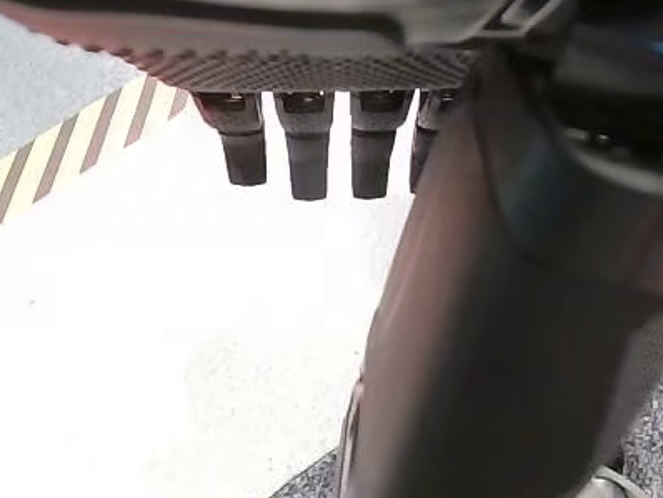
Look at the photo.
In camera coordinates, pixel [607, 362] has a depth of 2.5 in.
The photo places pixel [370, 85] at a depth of 3.3 in.
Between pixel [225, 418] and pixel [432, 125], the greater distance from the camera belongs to pixel [225, 418].
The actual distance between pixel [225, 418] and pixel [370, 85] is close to 18.7 in.
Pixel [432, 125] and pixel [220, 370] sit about 17.7 in from each other.
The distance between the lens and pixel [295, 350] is 20.3 in.
